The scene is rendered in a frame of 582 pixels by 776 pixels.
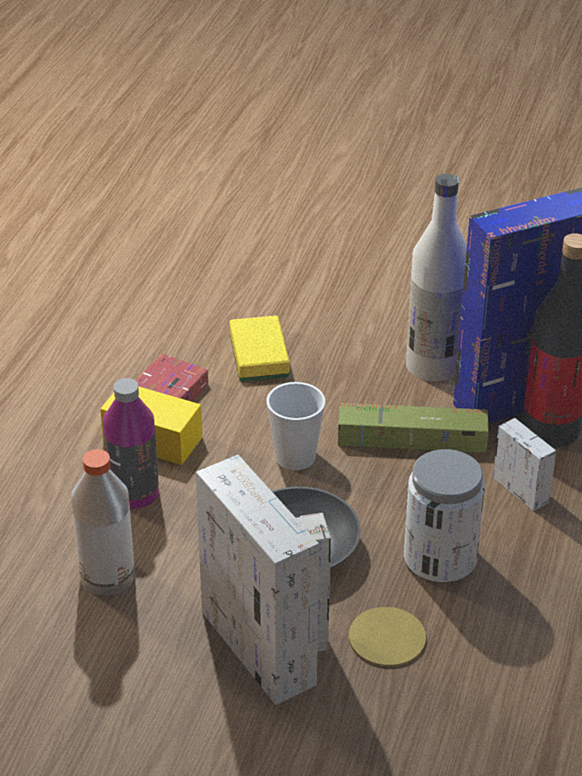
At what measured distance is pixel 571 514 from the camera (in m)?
2.044

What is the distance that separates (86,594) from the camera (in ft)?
6.356

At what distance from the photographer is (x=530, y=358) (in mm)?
2100

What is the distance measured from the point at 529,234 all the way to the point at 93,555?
653 mm

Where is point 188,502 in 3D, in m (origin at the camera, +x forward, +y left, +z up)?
(2.060, 0.129, -0.143)

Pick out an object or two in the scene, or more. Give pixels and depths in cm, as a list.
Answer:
- coaster [387,636]: 188.2 cm
- box [258,577]: 172.0 cm

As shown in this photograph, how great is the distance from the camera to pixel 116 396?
1.961 meters

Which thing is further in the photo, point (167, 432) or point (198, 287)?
point (198, 287)

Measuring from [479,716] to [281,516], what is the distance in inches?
12.71

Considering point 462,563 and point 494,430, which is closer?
point 462,563

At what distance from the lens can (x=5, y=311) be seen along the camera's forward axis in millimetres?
2365

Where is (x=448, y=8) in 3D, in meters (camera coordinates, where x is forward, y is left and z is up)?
(3.105, -0.298, 0.719)

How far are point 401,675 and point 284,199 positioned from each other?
3.231 ft

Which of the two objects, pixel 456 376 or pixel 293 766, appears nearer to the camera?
pixel 293 766

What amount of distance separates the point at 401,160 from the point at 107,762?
1273 millimetres

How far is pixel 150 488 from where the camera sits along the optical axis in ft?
6.697

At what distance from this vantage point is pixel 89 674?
1843mm

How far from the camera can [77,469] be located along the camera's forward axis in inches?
82.92
